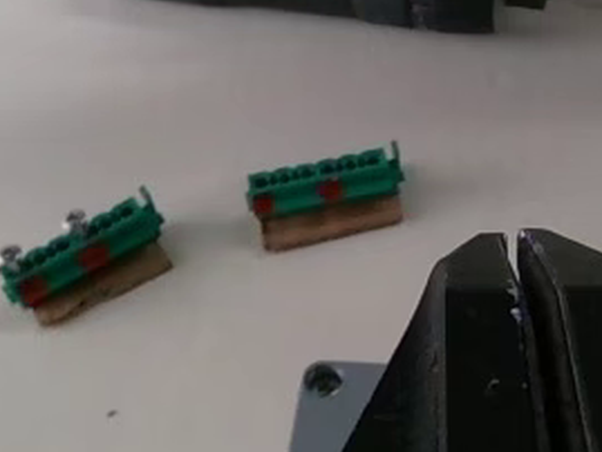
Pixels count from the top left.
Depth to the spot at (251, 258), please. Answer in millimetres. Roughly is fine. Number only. 278
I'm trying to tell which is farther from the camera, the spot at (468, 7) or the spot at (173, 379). spot at (468, 7)
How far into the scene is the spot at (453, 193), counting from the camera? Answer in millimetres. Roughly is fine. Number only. 280
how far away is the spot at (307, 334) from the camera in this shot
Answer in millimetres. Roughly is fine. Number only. 257
